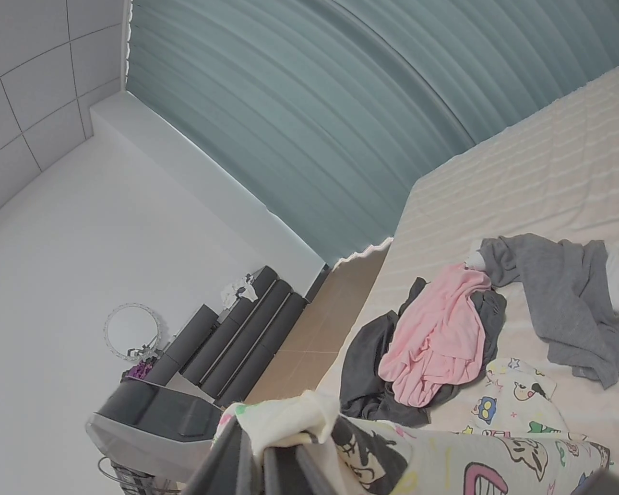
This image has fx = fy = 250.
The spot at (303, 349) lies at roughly 177.3 centimeters from the camera.
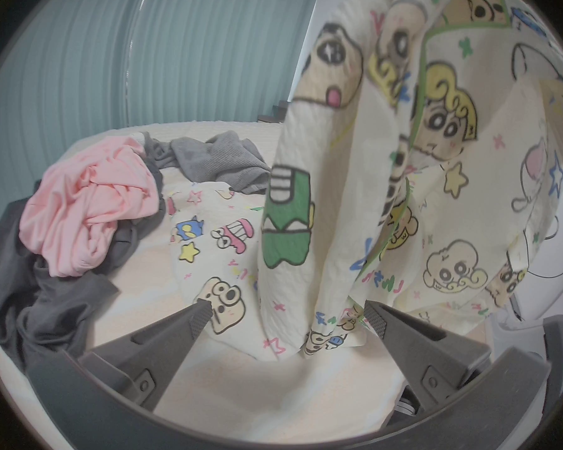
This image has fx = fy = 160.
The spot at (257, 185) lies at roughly 30.9 centimeters from the camera.
